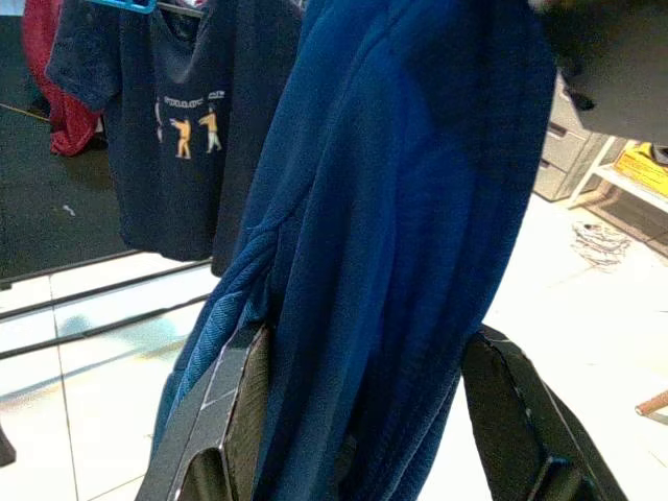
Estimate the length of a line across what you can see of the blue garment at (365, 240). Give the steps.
Actual size ~ 6.6 cm
Edges: (250, 197), (495, 289)
Size in pixels = sqrt((495 - 250)**2 + (289 - 197)**2) = 262 px
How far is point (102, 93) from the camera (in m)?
0.575
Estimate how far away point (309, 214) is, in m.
0.101
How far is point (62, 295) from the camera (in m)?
0.967
